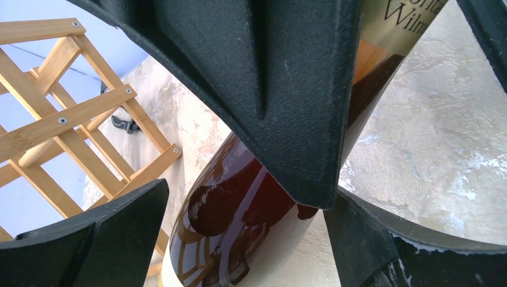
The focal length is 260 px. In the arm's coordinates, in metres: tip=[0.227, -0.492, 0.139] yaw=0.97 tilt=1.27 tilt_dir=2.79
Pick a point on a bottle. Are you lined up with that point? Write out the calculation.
Bottle: at (241, 224)
Spot straight below the gripper: (244, 187)
Error right in the picture ~ 0.012 m
Error up in the picture ~ -0.021 m
Picture right, in the arm's axes = (cos(yaw), sin(yaw)) = (cos(0.97), sin(0.97)) = (0.565, 0.825)
Picture up, in the arm's axes = (-sin(yaw), cos(yaw)) = (-0.825, 0.565)
Move = error right * picture right + error up * picture up = 0.012 * (0.565, 0.825) + (-0.021) * (-0.825, 0.565) = (0.024, -0.002) m
New position = tip + move = (0.227, -0.492) + (0.024, -0.002) = (0.251, -0.494) m
Length of the move = sqrt(0.024**2 + (-0.002)**2) = 0.024 m
Lined up (within 0.02 m)? 0.024 >= 0.02, so no
